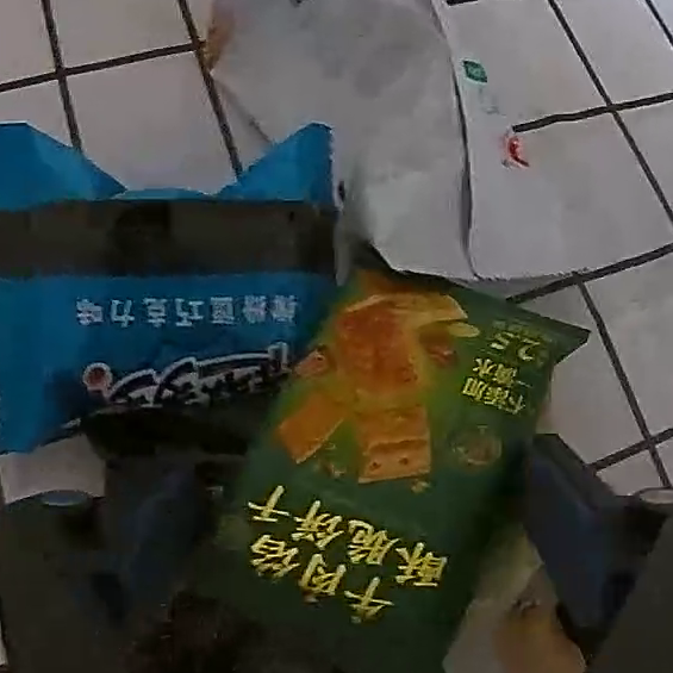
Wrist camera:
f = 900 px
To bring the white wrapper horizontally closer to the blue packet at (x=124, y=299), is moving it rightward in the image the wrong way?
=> yes
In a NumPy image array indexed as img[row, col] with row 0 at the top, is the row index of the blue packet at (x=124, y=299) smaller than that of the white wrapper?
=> no
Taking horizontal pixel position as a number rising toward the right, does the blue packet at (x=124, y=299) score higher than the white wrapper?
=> no
